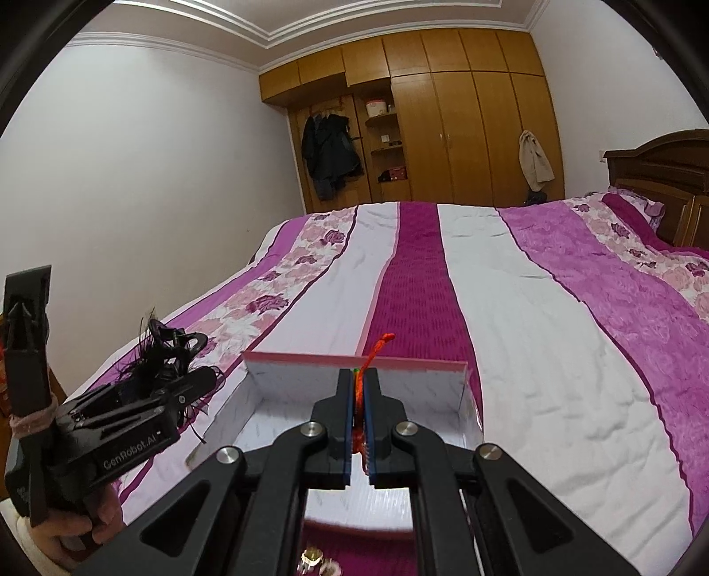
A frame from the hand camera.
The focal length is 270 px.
Q: Which sits in front relative to the camera, pixel (x=409, y=293) or pixel (x=389, y=145)?
A: Pixel (x=409, y=293)
Q: Which is nearer in depth, pixel (x=264, y=172) or pixel (x=139, y=294)?
A: Pixel (x=139, y=294)
Q: Pixel (x=170, y=270) — depth?
A: 1.54m
